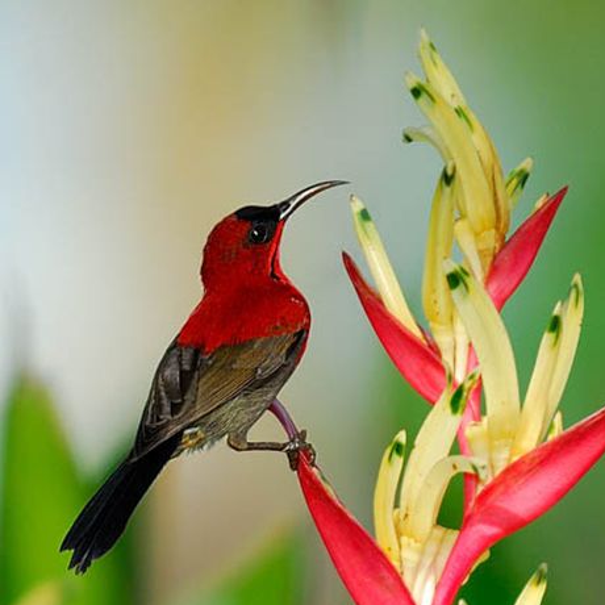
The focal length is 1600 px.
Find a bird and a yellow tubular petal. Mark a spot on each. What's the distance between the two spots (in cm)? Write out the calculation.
Bird: at (213, 370), depth ≈ 35.3 cm
Yellow tubular petal: at (474, 125), depth ≈ 32.6 cm
Difference in the image plane ≈ 7.5 cm
Depth difference = 35.3 − 32.6 = 2.7 cm
Total distance = √(difference in the image plane² + depth difference²) = √(7.5² + 2.7²) = 8.0 cm
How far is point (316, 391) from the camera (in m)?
0.368
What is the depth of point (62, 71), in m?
0.361
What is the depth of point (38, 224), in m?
0.361
